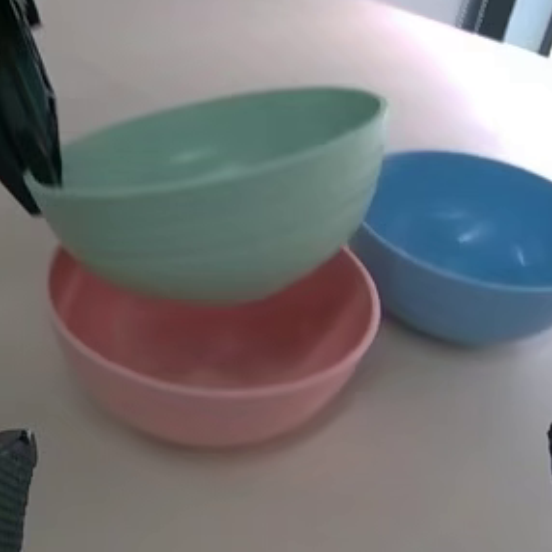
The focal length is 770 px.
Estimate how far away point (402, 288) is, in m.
0.334
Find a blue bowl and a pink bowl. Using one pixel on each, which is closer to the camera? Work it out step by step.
Blue bowl: at (487, 246), depth ≈ 39.9 cm
Pink bowl: at (203, 361), depth ≈ 32.4 cm
Depths: 32.4 < 39.9
Closer to the camera: pink bowl
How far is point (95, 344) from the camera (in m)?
0.312
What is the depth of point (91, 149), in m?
0.317
